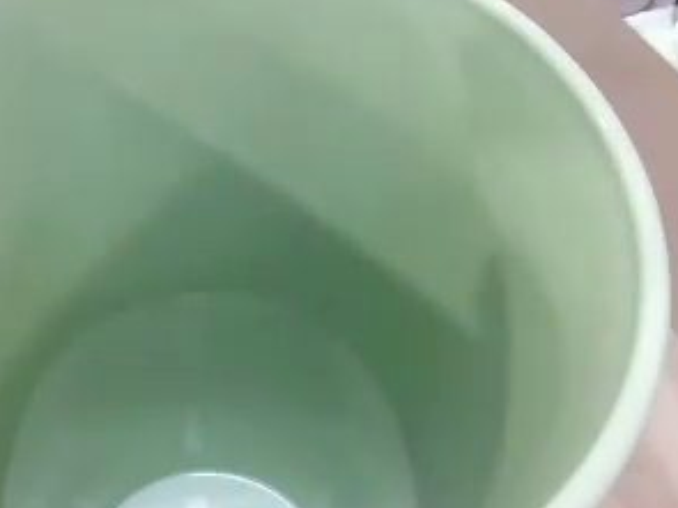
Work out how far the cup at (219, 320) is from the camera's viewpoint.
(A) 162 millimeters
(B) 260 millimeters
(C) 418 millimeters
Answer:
A
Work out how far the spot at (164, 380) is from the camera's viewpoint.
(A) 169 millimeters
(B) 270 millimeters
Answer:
A
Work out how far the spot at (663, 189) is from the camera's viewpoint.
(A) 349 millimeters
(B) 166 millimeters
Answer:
A
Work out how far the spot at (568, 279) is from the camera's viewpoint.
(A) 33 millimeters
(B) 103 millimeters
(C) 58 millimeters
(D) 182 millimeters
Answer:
B
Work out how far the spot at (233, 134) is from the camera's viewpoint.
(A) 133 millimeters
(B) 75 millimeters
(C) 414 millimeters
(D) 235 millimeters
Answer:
A
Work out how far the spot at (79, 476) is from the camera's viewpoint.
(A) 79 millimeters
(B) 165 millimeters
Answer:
B
